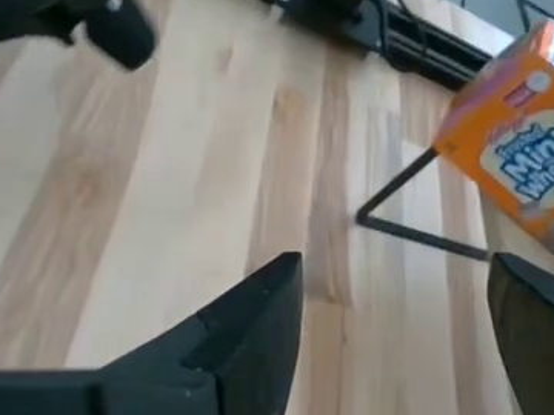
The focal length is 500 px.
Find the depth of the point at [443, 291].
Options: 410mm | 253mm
410mm
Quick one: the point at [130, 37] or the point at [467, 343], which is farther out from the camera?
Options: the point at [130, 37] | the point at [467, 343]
the point at [467, 343]
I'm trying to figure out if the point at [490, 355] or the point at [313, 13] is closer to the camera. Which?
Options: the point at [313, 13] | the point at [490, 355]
the point at [490, 355]
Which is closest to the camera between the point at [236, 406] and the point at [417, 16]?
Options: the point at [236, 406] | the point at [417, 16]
the point at [236, 406]
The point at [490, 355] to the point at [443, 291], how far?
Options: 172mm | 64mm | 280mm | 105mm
64mm
